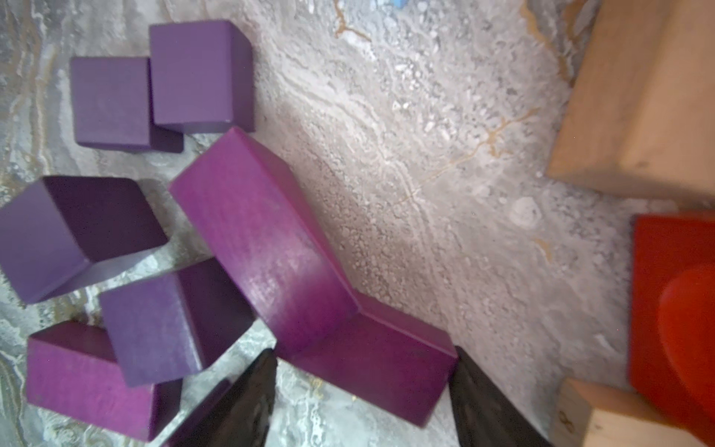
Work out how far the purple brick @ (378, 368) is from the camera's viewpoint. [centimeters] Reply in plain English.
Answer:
It's about 8.5 centimetres away.
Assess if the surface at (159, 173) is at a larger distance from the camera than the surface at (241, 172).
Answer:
Yes.
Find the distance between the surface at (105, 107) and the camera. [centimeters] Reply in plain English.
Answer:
The camera is 8.8 centimetres from the surface at (105, 107).
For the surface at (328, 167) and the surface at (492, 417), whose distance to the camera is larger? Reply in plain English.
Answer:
That would be the surface at (328, 167).
